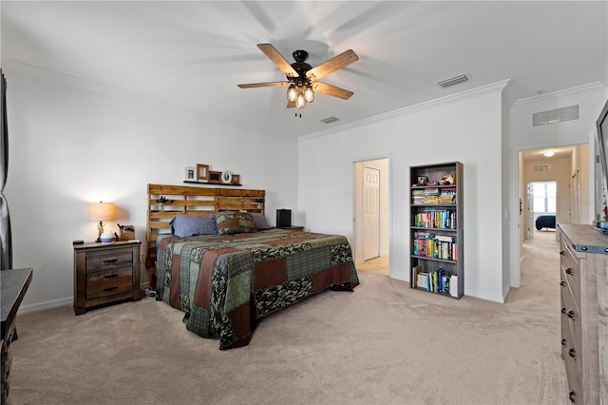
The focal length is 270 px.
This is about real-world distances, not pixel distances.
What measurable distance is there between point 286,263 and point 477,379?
73.4 inches

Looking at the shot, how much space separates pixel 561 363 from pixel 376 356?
1.36m

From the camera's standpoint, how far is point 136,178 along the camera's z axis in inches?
148

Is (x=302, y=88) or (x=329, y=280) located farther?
(x=329, y=280)

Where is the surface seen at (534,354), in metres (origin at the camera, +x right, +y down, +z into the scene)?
(1.85, 1.22, 2.14)

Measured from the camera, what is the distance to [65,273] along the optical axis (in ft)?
10.5

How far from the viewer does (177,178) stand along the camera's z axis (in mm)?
4145

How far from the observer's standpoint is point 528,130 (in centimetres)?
376

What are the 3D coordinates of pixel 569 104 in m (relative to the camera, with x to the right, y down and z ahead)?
(3.44, -1.28, 3.47)

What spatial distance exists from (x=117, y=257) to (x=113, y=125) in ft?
5.77

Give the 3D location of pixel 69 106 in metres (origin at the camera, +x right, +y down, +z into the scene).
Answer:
(-2.83, -1.17, 3.23)

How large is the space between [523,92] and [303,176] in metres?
3.86

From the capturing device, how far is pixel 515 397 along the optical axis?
5.54 ft

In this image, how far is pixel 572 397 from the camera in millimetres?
1574

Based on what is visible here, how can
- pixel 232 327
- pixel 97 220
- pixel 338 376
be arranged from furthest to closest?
pixel 97 220, pixel 232 327, pixel 338 376

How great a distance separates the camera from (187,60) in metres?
2.80

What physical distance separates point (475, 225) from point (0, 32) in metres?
5.38

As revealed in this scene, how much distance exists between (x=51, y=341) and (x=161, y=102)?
3118 millimetres

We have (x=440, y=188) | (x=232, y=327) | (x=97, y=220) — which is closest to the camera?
(x=232, y=327)

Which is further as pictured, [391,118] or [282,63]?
[391,118]

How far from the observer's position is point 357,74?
10.2ft

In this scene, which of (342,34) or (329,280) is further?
(329,280)

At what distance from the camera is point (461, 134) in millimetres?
3670
